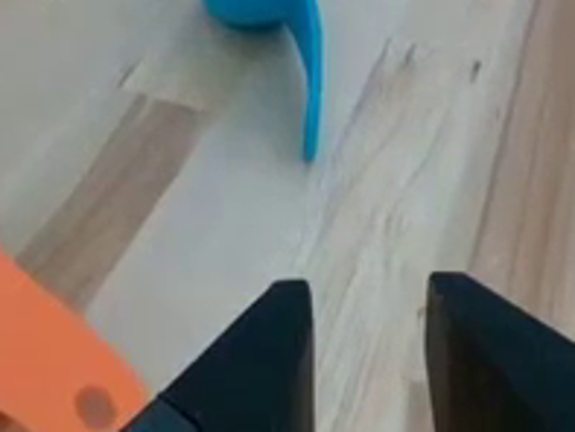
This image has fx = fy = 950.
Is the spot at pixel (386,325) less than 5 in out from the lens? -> Nope
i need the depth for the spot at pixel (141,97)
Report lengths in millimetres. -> ~342 mm
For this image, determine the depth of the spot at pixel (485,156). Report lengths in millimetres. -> ~336 mm
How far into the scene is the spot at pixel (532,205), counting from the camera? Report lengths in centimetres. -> ~31.9 cm
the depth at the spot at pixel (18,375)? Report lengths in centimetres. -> ~23.4 cm
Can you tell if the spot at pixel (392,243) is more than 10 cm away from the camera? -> Yep
